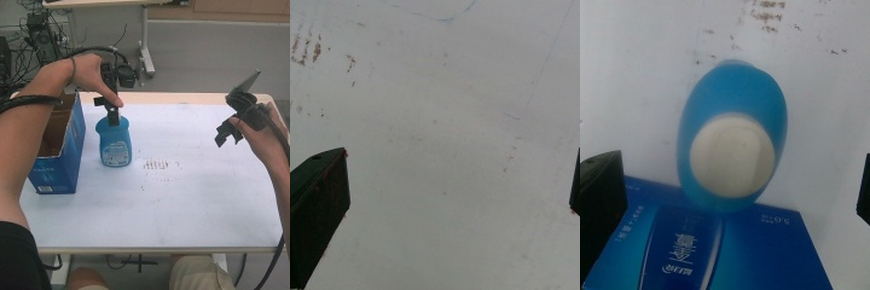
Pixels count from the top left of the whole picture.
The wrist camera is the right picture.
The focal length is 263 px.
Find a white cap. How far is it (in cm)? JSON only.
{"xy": [732, 155], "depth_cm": 9.4}
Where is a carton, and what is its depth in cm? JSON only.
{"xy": [712, 248], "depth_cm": 22.5}
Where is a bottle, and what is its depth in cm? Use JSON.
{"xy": [732, 103], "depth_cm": 11.3}
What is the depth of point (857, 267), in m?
0.34
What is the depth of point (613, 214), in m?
0.09
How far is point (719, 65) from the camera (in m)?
0.27
